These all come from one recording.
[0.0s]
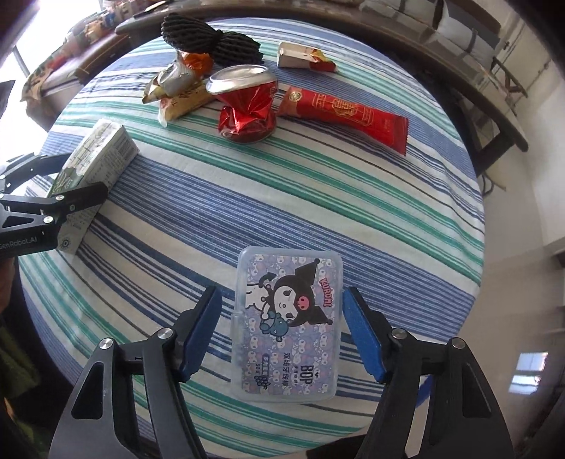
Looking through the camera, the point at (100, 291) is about 5.0 in away.
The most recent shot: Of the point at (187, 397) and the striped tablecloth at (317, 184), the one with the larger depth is the striped tablecloth at (317, 184).
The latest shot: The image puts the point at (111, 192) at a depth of 5.9 in.
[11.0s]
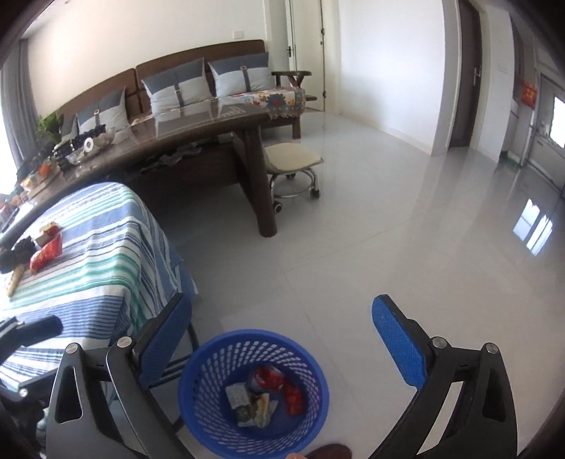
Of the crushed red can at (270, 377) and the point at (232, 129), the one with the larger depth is the point at (232, 129).
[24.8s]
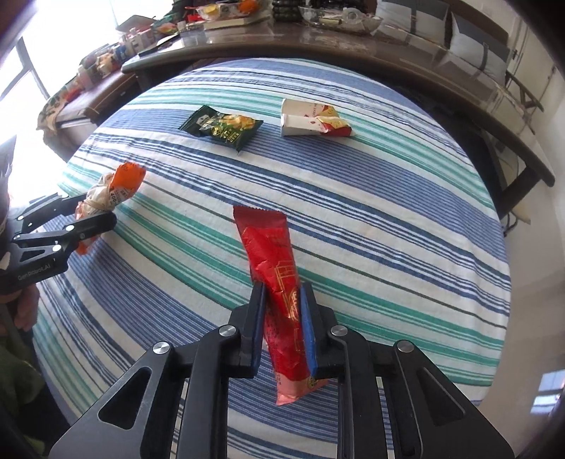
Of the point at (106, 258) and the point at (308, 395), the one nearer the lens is the point at (308, 395).
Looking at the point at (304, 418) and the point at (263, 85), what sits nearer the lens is the point at (304, 418).
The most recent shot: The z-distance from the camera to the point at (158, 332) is 5.3 in.
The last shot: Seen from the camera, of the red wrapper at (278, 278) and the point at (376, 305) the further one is the point at (376, 305).
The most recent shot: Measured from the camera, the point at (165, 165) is 8.0 in away.
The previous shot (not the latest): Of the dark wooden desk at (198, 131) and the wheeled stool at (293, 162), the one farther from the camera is the wheeled stool.
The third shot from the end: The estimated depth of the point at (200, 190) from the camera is 6.2 in.
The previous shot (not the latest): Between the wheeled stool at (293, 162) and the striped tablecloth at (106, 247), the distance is 31.3 in.
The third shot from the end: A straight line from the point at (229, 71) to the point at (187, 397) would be 10.2 in long.
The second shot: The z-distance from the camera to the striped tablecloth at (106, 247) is 9.6 in.
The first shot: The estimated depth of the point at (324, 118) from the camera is 6.9 in.
